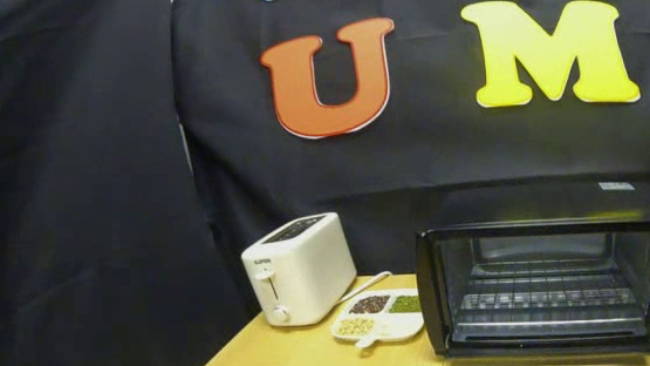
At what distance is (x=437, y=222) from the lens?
0.412 metres

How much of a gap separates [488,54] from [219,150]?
61.0 centimetres

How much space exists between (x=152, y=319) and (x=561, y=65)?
103.8 cm

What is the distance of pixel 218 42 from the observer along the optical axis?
32.94 inches

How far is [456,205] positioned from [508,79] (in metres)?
0.363

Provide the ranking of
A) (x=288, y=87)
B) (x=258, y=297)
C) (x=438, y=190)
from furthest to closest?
(x=288, y=87) → (x=438, y=190) → (x=258, y=297)

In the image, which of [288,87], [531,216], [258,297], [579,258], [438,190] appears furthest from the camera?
[288,87]

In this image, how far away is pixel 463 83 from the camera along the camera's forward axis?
2.237 ft

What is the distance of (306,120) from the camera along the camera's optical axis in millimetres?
809

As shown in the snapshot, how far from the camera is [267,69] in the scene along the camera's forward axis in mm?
821

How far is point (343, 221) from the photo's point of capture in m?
0.800

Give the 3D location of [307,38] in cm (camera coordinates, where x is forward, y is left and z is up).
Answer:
(79.0, 6.4, 37.1)

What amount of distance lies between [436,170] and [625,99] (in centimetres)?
42.3

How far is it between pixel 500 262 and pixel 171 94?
0.832 metres

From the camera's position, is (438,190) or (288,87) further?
(288,87)

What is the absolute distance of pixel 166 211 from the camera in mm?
815

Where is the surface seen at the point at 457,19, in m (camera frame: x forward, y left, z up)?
(0.674, -0.226, 0.398)

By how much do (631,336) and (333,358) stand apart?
1.336 feet

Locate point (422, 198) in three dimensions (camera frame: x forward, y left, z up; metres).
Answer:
(0.727, -0.192, -0.034)

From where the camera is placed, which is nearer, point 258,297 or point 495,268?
point 495,268

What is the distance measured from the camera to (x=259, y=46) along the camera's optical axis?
2.697 feet

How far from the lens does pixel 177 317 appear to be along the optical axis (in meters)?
0.788
